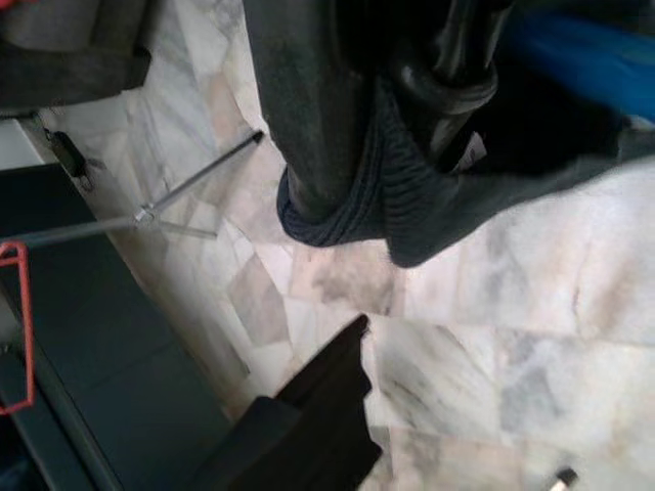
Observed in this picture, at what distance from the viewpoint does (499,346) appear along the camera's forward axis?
89.9 cm

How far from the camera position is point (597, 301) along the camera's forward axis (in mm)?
800

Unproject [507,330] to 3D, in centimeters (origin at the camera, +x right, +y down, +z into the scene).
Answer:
(38.3, 19.9, 88.7)

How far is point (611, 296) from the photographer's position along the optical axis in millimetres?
786

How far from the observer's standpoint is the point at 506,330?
888 millimetres

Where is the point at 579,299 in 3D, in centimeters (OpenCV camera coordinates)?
(49.5, 12.1, 81.5)

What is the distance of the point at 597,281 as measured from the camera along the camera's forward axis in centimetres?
79.5

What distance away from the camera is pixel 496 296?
2.901 ft

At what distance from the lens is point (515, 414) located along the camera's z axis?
910 millimetres

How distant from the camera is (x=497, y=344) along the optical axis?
90.0 cm

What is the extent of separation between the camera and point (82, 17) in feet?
3.394

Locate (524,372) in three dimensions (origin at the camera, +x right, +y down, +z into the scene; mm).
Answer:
(420, 289, 885)
